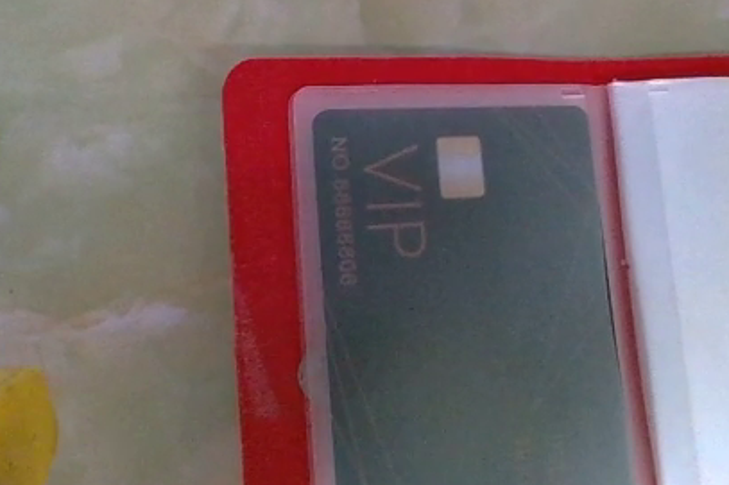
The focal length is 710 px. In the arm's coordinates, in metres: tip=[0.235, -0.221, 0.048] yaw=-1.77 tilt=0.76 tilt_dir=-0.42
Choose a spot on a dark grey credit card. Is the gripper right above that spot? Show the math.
Dark grey credit card: pixel (482, 448)
Spot straight below the gripper: (372, 351)
Offset right in the picture: about 0.020 m
Offset up in the picture: about -0.016 m
Picture right, in the arm's axes = (cos(yaw), sin(yaw)) = (cos(-1.77), sin(-1.77)) = (-0.198, -0.980)
Picture up, in the arm's axes = (-sin(yaw), cos(yaw)) = (0.980, -0.198)
Move = offset right * picture right + offset up * picture up = 0.020 * (-0.198, -0.980) + (-0.016) * (0.980, -0.198) = (-0.020, -0.016) m
Target = tip + move = (0.235, -0.221) + (-0.020, -0.016) = (0.215, -0.237) m
Length of the move = sqrt((-0.020)^2 + (-0.016)^2) = 0.026 m
Lined up (within 0.02 m)? 0.026 >= 0.02, so no
